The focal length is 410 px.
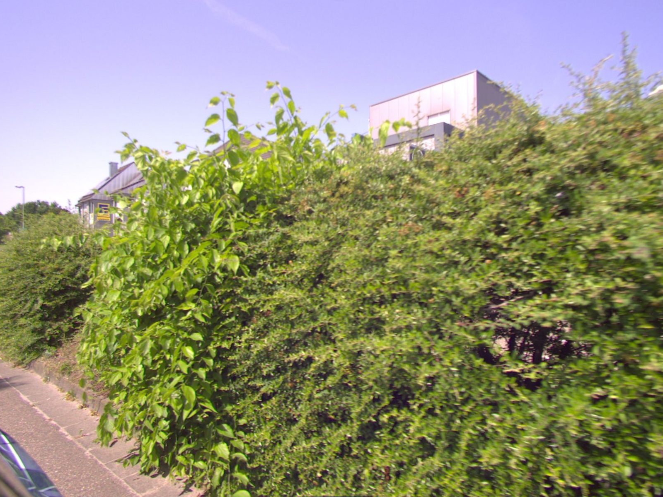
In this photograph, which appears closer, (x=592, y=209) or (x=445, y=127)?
(x=592, y=209)

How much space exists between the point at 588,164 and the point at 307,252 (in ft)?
4.36

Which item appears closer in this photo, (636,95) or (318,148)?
(636,95)

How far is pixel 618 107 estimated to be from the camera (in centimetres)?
132

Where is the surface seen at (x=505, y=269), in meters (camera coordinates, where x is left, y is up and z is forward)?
(-0.61, -0.07, 1.43)

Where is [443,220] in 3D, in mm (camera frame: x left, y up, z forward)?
(-452, 112, 1652)

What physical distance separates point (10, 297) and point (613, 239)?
717cm

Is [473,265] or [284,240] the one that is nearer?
[473,265]

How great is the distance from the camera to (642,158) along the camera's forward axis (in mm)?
1312

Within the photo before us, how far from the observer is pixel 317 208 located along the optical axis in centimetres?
267

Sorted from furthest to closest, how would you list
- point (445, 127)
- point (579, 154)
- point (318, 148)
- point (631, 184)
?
point (318, 148) > point (445, 127) > point (579, 154) > point (631, 184)

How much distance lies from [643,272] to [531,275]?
0.29 meters

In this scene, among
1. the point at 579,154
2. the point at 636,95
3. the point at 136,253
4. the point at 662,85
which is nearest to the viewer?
the point at 579,154

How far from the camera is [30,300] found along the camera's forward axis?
19.2 feet

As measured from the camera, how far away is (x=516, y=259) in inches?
55.4

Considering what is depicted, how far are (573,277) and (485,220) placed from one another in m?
0.34

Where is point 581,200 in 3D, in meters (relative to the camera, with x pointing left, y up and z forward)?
(-0.83, 0.15, 1.35)

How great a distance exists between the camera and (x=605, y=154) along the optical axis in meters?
1.33

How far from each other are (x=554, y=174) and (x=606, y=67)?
64 cm

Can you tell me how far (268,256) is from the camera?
238cm

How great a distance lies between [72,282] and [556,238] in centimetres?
619

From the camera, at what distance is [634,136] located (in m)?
1.36

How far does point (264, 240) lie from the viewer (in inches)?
92.8
